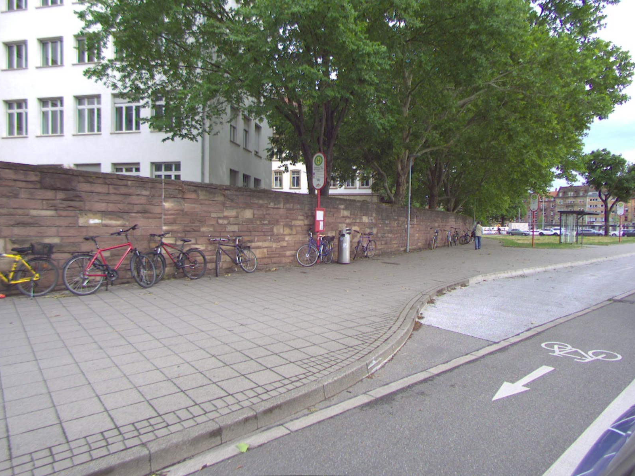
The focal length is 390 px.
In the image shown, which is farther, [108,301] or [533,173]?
[533,173]

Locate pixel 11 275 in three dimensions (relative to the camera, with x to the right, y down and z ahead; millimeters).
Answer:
(-5078, 606, 6375)

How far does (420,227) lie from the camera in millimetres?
21207

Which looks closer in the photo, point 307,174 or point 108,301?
point 108,301

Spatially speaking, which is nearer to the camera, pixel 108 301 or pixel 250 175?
pixel 108 301

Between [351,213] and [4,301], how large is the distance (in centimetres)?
1108

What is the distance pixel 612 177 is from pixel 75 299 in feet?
195

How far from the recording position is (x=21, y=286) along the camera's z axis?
21.7 feet

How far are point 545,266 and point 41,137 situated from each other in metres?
24.9

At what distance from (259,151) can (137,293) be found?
20837 millimetres

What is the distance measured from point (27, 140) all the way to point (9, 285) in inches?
744

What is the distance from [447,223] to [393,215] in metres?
9.01

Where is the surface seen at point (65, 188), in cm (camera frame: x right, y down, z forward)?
(-477, -90, 728)

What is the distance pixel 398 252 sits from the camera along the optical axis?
17.8 m

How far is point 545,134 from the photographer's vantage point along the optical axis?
2001 cm

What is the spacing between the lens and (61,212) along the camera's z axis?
23.8 ft

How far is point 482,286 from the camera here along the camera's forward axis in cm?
1049

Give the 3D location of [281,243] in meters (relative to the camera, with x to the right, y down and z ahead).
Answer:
(-1.12, 0.15, 12.03)

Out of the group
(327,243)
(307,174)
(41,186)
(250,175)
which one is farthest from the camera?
(250,175)

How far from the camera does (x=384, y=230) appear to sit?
17377 millimetres

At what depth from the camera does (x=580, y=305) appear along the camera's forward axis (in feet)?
28.1

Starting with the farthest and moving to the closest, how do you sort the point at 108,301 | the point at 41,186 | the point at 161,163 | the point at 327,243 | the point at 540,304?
1. the point at 161,163
2. the point at 327,243
3. the point at 540,304
4. the point at 41,186
5. the point at 108,301

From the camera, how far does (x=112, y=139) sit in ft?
65.7
